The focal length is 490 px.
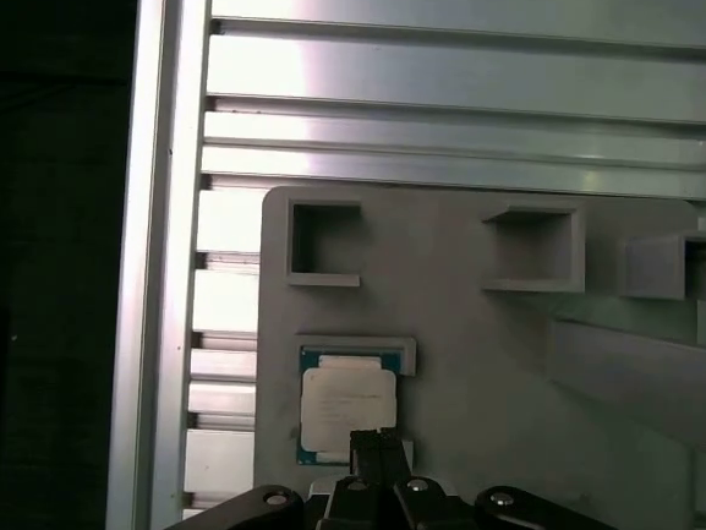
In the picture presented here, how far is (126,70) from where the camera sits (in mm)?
1065

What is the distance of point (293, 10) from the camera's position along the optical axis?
0.247 m

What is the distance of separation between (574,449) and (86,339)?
1075 millimetres

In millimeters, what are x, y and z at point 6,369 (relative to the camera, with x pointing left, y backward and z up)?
(762, -1050, -229)

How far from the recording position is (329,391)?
0.730 feet

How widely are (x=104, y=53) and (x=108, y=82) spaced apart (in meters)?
0.073

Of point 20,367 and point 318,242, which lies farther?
point 20,367

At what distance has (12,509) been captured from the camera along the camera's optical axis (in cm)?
104.9

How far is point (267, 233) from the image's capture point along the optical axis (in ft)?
0.786

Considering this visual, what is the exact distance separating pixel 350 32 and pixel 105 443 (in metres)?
1.093

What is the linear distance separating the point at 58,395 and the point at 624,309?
1.157m

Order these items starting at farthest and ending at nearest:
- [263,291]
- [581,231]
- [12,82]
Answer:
[12,82] > [263,291] > [581,231]

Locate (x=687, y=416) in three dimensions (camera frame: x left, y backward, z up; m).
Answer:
(-0.100, -0.145, -0.045)

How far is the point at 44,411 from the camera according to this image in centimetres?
105.1

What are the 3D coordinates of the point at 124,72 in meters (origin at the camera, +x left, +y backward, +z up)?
(0.510, -1.065, 0.428)

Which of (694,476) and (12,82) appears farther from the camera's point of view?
(12,82)

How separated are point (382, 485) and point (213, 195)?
0.172 m

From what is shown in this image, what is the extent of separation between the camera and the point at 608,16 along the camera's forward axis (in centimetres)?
25.0

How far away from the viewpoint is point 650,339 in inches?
6.47

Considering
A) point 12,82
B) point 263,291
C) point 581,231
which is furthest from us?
point 12,82

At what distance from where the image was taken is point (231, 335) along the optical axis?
0.802 ft

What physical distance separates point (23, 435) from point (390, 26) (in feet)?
3.936
